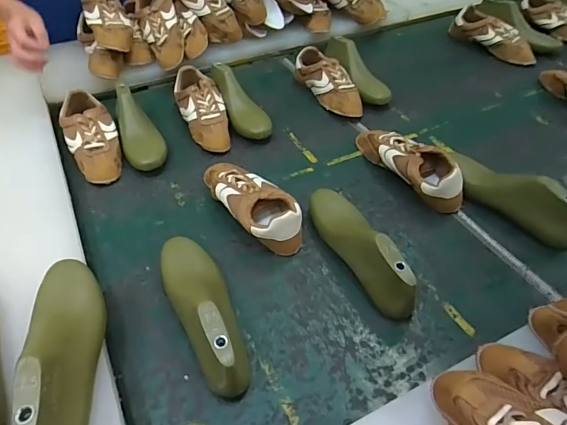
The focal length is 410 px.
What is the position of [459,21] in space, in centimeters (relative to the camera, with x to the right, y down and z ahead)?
(50.1, -54.6, 119.7)

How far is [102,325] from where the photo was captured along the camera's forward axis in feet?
1.61

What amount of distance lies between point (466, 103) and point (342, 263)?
64.7 centimetres

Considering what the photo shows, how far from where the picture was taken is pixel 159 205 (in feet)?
2.36

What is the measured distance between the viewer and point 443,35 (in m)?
1.20

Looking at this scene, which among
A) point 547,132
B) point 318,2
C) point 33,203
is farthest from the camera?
point 318,2

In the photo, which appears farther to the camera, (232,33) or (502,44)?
(502,44)

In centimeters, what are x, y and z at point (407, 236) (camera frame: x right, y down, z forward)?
(20.4, 4.1, 69.4)

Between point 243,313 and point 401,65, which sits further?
point 401,65

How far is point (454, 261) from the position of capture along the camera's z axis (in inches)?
26.25

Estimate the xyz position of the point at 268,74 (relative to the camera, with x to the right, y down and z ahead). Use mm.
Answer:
(-39, -343, 1014)

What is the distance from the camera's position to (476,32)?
1.16 m

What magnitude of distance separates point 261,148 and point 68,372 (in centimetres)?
55.4

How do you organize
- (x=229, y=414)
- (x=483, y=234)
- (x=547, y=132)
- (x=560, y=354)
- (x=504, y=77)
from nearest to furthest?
(x=560, y=354), (x=229, y=414), (x=483, y=234), (x=547, y=132), (x=504, y=77)

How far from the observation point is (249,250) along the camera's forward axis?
25.97 inches

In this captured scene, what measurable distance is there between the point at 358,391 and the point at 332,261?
19.8 centimetres

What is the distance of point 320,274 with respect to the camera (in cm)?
63.5

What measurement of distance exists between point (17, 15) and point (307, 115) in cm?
61.2

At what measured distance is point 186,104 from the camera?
85.8cm

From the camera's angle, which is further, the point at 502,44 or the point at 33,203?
the point at 502,44

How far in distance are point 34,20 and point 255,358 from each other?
75.8 cm

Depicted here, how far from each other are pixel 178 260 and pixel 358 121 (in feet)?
1.73

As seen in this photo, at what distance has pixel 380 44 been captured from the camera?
1.28m
